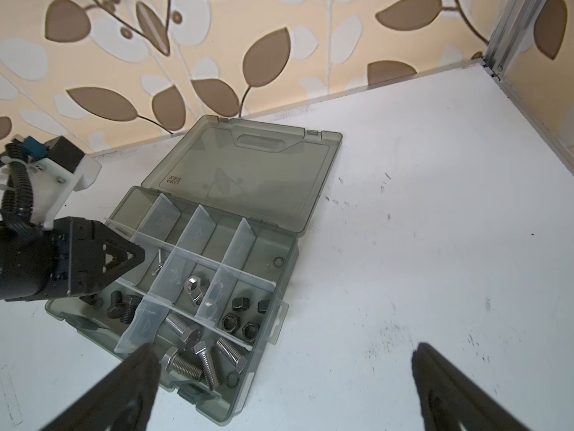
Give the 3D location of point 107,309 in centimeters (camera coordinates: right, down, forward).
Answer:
(-24.5, 12.0, 35.1)

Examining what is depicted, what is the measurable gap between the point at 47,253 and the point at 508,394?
17.35 inches

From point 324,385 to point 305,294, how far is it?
0.094 meters

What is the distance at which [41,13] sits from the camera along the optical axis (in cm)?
38.1

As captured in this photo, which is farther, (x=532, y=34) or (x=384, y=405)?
(x=532, y=34)

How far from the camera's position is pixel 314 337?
1.011ft

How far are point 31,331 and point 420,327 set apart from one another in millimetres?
544

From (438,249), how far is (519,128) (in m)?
0.241

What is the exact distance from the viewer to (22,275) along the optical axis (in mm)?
202

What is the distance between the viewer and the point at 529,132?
0.384 metres

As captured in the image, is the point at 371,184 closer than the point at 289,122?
Yes

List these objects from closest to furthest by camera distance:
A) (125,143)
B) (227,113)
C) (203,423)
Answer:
(203,423) → (227,113) → (125,143)

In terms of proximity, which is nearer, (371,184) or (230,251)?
(230,251)

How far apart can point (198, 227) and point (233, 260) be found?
3.03 inches

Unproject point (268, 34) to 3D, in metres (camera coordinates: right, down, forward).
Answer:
(-0.031, -0.292, 0.437)

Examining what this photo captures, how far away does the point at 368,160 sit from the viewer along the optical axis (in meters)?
0.416

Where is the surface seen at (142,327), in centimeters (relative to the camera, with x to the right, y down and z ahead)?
(-17.6, 12.7, 31.4)

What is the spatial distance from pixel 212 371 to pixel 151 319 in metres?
0.101

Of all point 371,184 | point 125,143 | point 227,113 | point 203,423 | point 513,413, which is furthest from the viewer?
point 125,143

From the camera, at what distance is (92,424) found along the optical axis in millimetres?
65

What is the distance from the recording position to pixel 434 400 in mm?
81

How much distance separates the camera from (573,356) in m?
0.255

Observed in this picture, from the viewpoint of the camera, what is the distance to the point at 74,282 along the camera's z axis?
0.722 feet
